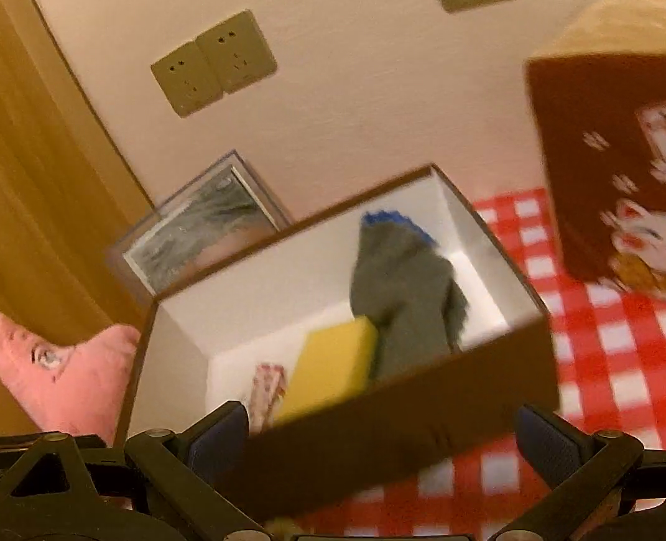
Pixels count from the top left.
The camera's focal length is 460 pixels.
How much more depth does the spot at [62, 59] have than the spot at [606, 294] in cm? Round it. Write numbers in words.

Twenty-one centimetres

what depth is the spot at [173, 109] at
Report lengths in cm. Round it. Write numbers in words.

Sixty-one centimetres

How far is the spot at [142, 123] from me, looking through this camera in cm? Round it. Write numbers in words.

Sixty-four centimetres

Work out how far the spot at [209, 506] is from the spot at [173, 109]. Report lengths in cm. Round it. Write numbers in words.

Sixty-four centimetres

How far do you reckon the spot at [62, 59] is from the spot at [606, 294] in cm? Round it. Write numbers in words.

Seventy-nine centimetres

Give the depth of the spot at [209, 506] relative to the camera. Report lengths in cm. Round it. Write numbers in words.

Seven centimetres

Can you tell if the spot at [276, 198] is more than 40 centimetres away from the camera?

Yes

How far back from the lens is the spot at [323, 533] in cm? Round it. Write numbers in words.

Thirty-three centimetres

